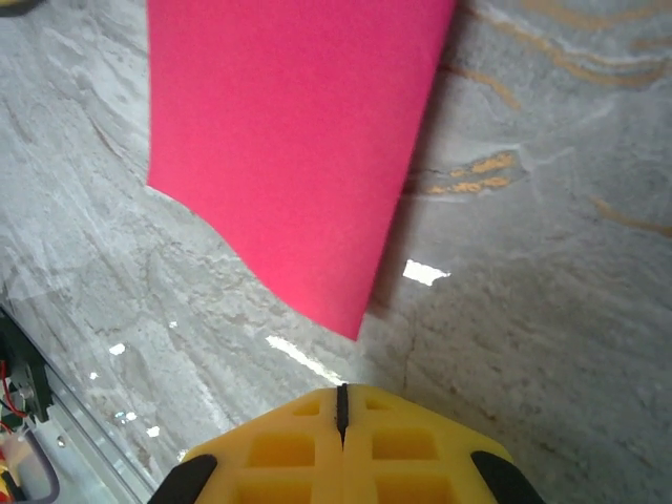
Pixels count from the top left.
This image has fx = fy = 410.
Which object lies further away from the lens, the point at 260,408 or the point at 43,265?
the point at 43,265
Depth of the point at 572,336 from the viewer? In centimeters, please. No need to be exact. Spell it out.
seven centimetres
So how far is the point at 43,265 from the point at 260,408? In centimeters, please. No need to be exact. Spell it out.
twenty centimetres
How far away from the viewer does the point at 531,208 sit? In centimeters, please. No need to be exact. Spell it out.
six centimetres
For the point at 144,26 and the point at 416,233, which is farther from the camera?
the point at 144,26
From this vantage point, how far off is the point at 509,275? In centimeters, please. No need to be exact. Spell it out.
seven centimetres
